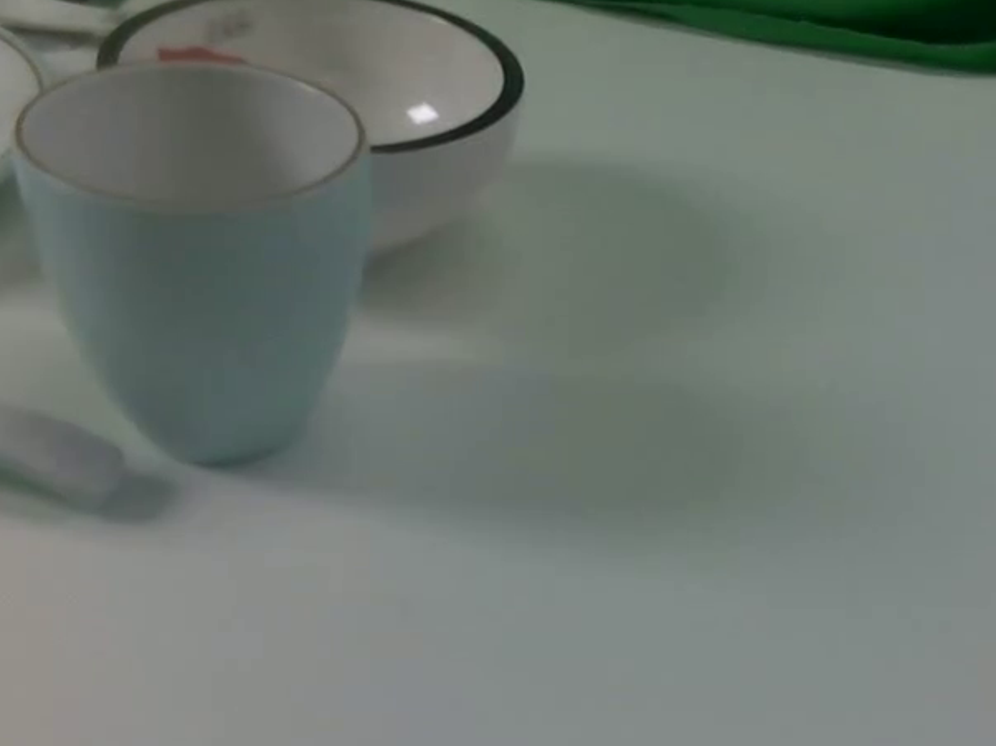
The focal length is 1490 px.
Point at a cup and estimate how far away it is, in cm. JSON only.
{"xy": [190, 273], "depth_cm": 30.7}
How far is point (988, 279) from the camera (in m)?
0.47
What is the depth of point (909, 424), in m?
0.40
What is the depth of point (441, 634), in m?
0.32
